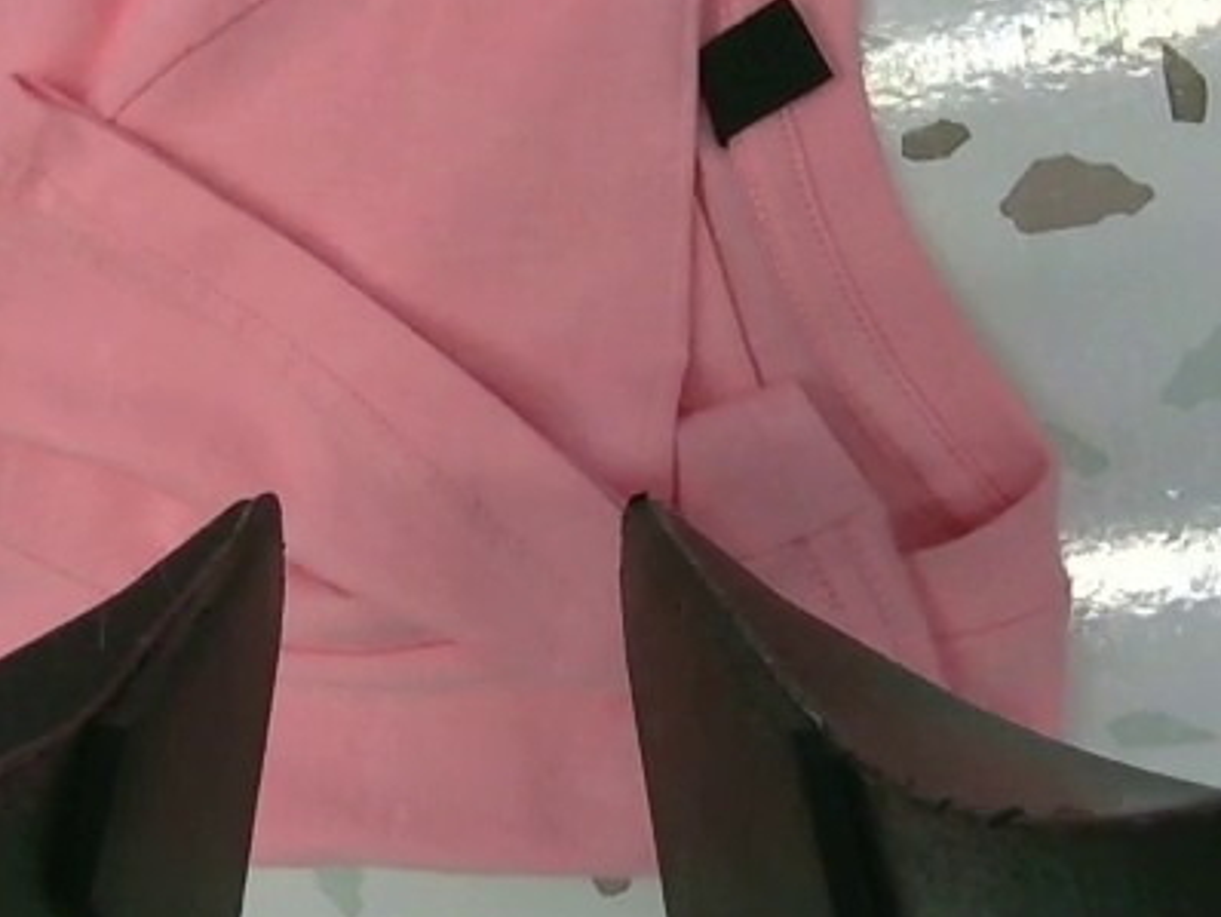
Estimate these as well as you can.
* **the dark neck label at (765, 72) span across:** 2.0cm
